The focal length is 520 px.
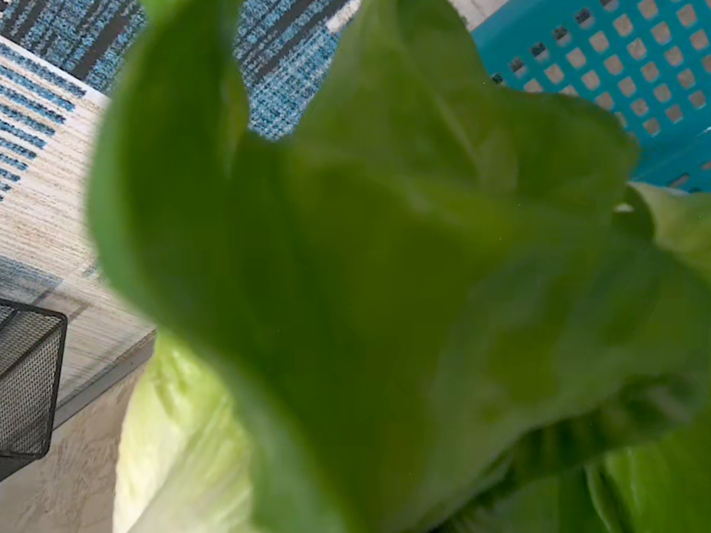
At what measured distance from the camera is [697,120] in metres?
0.237

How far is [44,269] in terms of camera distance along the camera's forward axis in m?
0.496

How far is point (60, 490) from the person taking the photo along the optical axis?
1.957 feet

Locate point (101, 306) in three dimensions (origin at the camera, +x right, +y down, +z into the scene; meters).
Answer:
(-0.265, 0.035, 0.551)

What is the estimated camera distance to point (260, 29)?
12.48 inches

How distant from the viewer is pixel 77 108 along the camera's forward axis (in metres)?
0.355

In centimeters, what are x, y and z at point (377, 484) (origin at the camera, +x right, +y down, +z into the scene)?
(0.3, 2.6, 7.2)

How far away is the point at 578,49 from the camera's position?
0.214 m

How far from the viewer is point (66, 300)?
0.537m

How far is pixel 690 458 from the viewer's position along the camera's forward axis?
0.430 feet

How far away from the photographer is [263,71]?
0.344m

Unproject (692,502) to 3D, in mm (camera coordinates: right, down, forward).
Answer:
(79, 51, 130)
